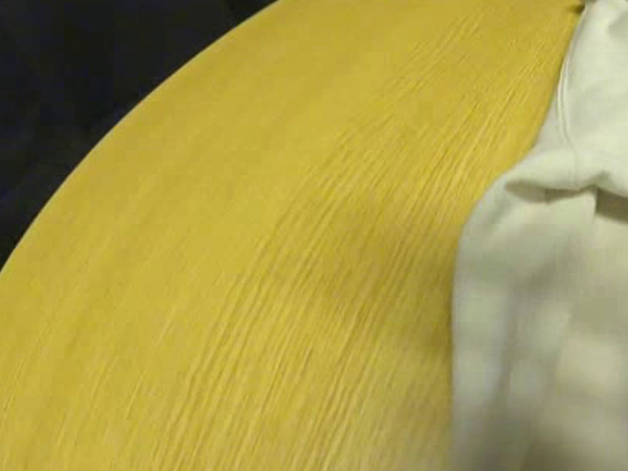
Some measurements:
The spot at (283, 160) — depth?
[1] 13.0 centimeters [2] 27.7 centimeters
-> 2
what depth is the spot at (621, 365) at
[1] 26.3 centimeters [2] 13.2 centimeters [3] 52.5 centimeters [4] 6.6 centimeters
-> 2
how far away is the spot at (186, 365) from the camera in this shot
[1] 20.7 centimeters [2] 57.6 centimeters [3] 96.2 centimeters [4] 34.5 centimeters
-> 1
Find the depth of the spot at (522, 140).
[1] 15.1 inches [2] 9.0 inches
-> 2
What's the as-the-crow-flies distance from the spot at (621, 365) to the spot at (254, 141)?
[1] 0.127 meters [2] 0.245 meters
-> 2
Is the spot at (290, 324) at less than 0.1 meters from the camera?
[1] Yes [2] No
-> 2
